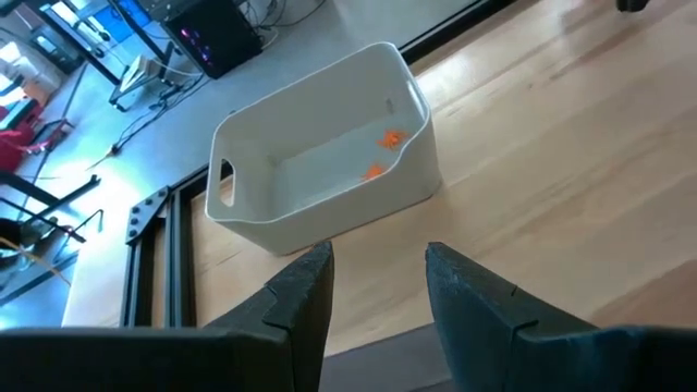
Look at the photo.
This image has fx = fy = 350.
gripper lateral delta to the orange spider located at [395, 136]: 1.4 inches to the right
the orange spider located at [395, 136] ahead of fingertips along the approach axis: 10.2 inches
